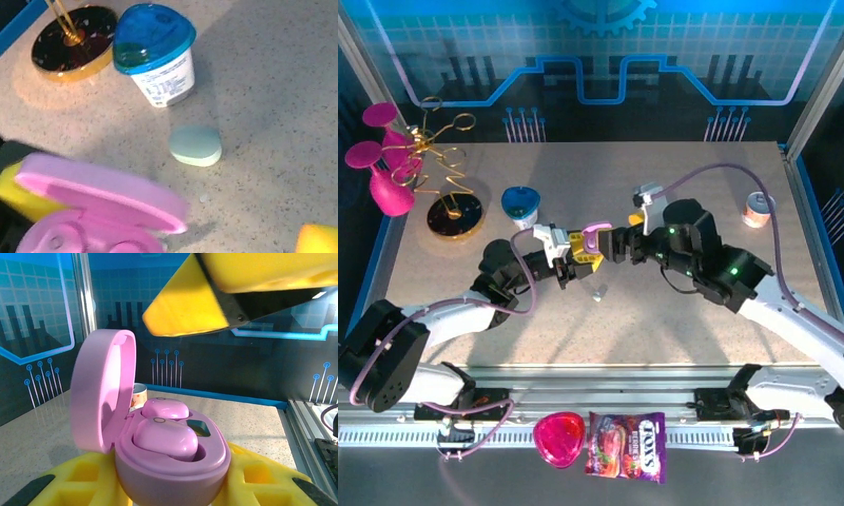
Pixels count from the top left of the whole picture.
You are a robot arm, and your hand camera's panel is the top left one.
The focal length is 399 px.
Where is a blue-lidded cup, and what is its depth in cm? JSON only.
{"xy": [156, 55], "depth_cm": 43.1}
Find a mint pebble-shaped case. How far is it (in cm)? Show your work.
Location: (196, 146)
Opposite edges: (170, 146), (221, 146)
Size in pixels = 221 - 170 = 51 px
Actual size: about 5.7 cm
Depth = focal length * actual size / size in pixels = 399 * 5.7 / 51 = 44.6 cm
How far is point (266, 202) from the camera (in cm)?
39.3
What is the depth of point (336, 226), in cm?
35.8
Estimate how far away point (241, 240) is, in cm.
37.9
